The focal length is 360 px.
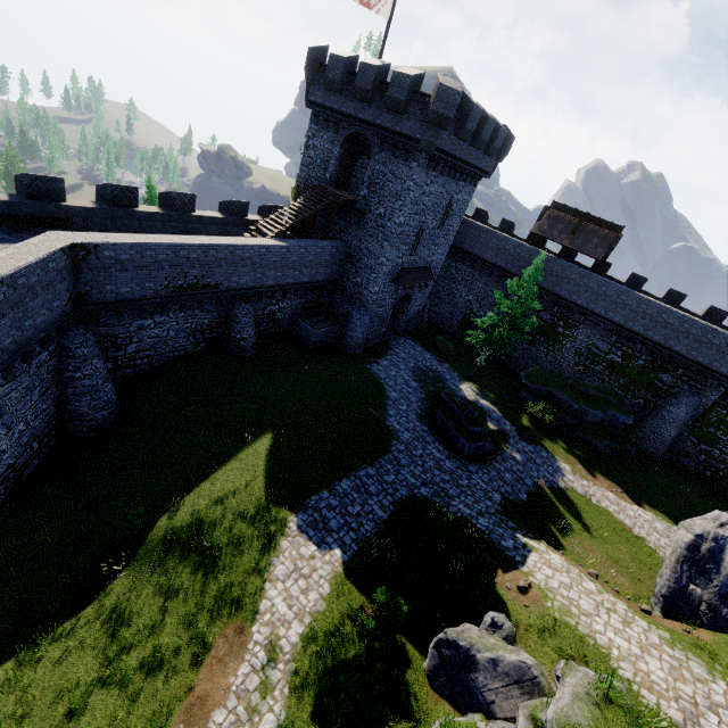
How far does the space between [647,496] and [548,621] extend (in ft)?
58.6

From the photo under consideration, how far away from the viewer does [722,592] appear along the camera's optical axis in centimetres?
1273

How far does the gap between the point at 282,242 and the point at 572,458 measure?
23.8 metres

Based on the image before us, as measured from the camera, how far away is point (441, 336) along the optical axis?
117 ft

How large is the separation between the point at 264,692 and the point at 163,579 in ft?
16.9

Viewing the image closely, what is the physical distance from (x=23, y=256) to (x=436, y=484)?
18404mm

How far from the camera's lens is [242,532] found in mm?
13539

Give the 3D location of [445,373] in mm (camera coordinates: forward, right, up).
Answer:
(29125, 6508, -774)

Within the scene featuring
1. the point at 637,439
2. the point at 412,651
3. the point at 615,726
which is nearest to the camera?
the point at 615,726

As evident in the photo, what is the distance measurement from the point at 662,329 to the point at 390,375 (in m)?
21.0

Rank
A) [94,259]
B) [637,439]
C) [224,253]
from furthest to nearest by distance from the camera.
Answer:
1. [637,439]
2. [224,253]
3. [94,259]

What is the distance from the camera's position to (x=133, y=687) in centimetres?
997

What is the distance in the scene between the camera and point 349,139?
2473cm

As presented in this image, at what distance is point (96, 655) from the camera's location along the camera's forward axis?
10.7 m

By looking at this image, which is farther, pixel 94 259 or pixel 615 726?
pixel 94 259

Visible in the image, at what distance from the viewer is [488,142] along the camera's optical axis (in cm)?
2544

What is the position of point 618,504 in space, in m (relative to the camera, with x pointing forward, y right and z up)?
(22.27, 15.55, -8.59)

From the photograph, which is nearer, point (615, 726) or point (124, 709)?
point (615, 726)

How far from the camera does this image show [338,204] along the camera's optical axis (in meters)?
25.5

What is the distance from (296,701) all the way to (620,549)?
17453 mm

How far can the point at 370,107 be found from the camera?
73.2 feet

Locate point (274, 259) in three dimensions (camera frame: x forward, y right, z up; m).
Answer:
(21.44, -5.26, 6.13)
